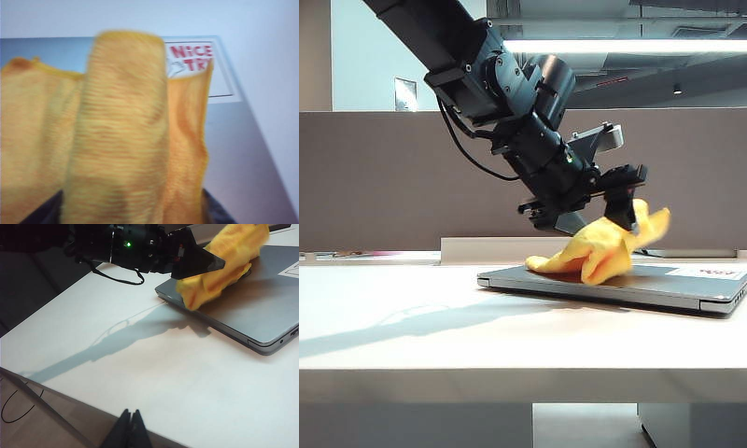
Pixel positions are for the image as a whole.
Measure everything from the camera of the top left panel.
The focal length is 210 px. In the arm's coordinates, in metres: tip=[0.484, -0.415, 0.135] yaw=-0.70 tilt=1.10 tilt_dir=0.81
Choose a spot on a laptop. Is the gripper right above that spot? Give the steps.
Laptop: pixel (252, 154)
Going straight down, the gripper lands at: (127, 217)
Offset right in the image ≈ 0.105 m
Offset up in the image ≈ 0.054 m
Image right, in the arm's axes = (cos(yaw), sin(yaw)) = (cos(-0.70), sin(-0.70)) = (0.765, -0.644)
Image up, in the arm's axes = (-sin(yaw), cos(yaw)) = (0.644, 0.765)
Move = offset right × image right + offset up × image up = 0.105 × (0.765, -0.644) + 0.054 × (0.644, 0.765) = (0.115, -0.026) m
Target = tip + move = (0.484, -0.415) + (0.115, -0.026) = (0.599, -0.441) m
Distance to move = √(0.115² + (-0.026)²) = 0.118 m
Lined up (within 0.02 m)? 0.118 ≥ 0.02, so no
